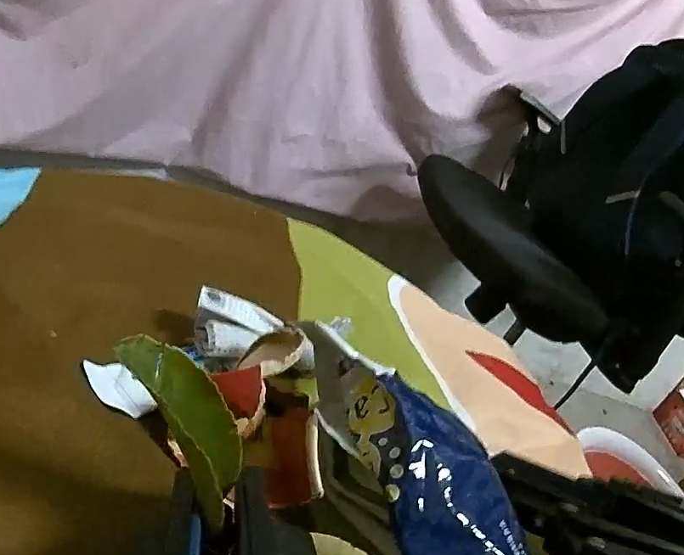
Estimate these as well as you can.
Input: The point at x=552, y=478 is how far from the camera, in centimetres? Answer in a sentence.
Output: Along the camera's viewing axis, the point at x=552, y=478 is 19.8 centimetres out.
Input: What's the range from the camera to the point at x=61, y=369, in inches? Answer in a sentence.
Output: The distance from the camera to the point at x=61, y=369 is 6.0 inches.
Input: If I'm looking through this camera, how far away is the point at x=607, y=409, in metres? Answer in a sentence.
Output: From the lens, the point at x=607, y=409 is about 1.855 metres away.
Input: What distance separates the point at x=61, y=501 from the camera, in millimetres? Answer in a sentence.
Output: In camera coordinates, the point at x=61, y=501 has a depth of 116 millimetres.
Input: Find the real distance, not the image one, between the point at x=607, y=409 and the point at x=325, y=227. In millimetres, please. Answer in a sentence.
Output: The 3D distance between the point at x=607, y=409 and the point at x=325, y=227 comes to 1440 millimetres.
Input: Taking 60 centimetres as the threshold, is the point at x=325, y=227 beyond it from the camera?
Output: Yes.
